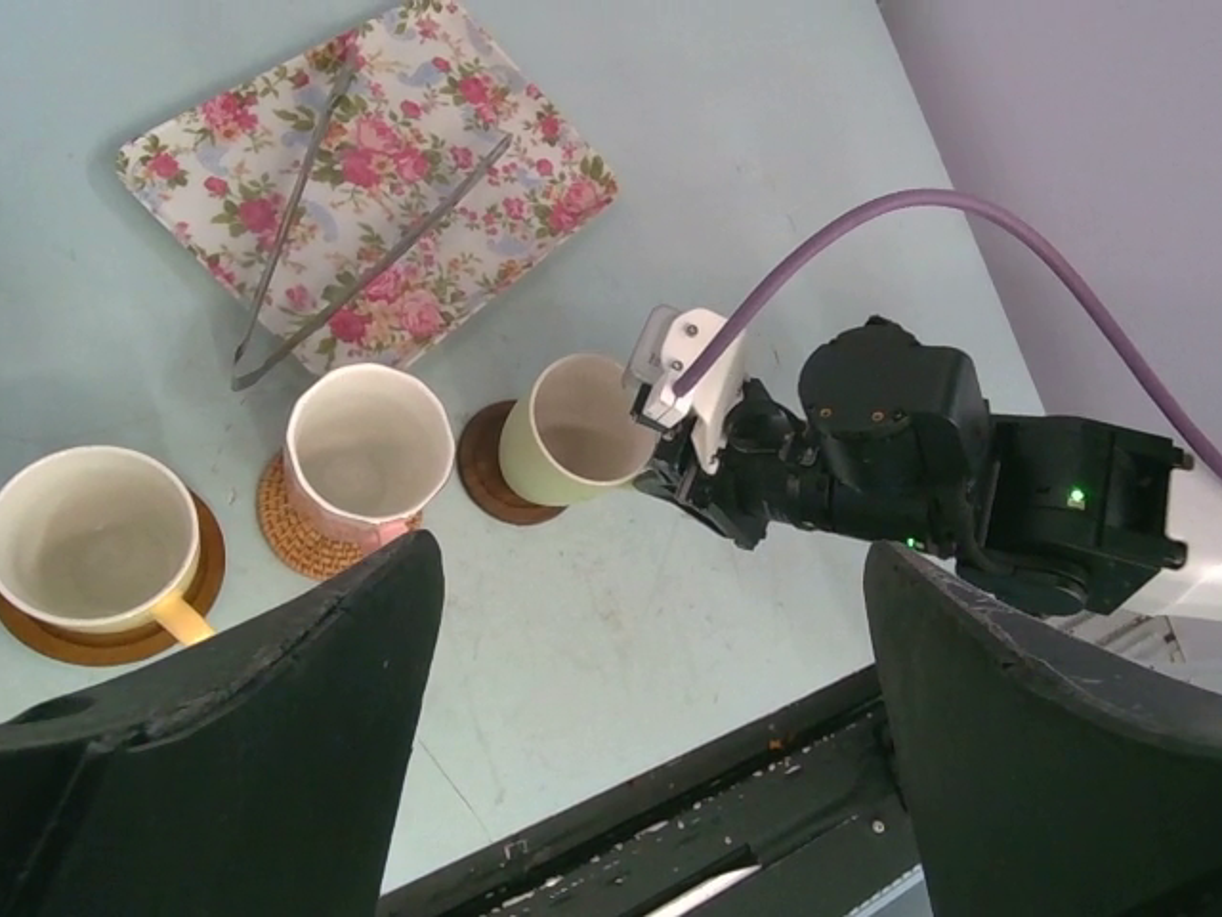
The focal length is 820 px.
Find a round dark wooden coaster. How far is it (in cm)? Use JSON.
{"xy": [493, 495], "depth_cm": 55.9}
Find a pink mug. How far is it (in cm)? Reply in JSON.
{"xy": [369, 457], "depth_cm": 51.5}
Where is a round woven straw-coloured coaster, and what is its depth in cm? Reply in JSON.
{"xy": [317, 554], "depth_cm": 50.0}
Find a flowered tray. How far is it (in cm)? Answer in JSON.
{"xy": [442, 94], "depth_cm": 62.8}
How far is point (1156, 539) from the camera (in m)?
0.337
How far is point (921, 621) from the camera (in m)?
0.119
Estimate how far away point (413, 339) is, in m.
0.566
